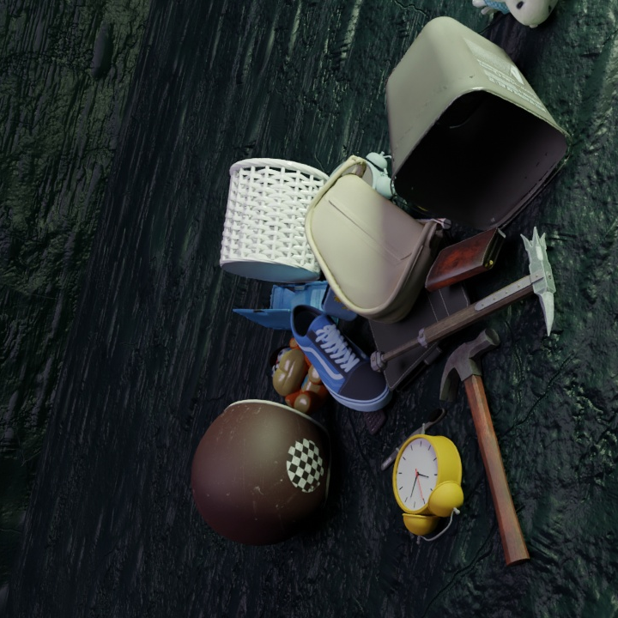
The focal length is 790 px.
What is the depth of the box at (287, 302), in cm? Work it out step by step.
Edge pixels: (252, 321), (327, 282)
Actual span ≈ 15.7 cm
Span in pixels = sqrt((327 - 252)^2 + (321 - 282)^2) = 85 px
Distance = focal length * actual span / span in pixels = 790 * 15.7 / 85 = 145.9 cm
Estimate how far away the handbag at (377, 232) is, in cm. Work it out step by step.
Edge pixels: (313, 198), (420, 291)
Actual span ≈ 21.9 cm
Span in pixels = sqrt((420 - 313)^2 + (291 - 198)^2) = 142 px
Distance = focal length * actual span / span in pixels = 790 * 21.9 / 142 = 121.8 cm
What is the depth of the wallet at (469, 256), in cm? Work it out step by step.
Edge pixels: (427, 275), (503, 243)
Actual span ≈ 11.3 cm
Span in pixels = sqrt((503 - 427)^2 + (275 - 243)^2) = 82 px
Distance = focal length * actual span / span in pixels = 790 * 11.3 / 82 = 108.9 cm
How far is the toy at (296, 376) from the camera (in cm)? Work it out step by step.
Edge pixels: (275, 352), (315, 409)
Actual span ≈ 12.3 cm
Span in pixels = sqrt((315 - 275)^2 + (409 - 352)^2) = 70 px
Distance = focal length * actual span / span in pixels = 790 * 12.3 / 70 = 138.8 cm
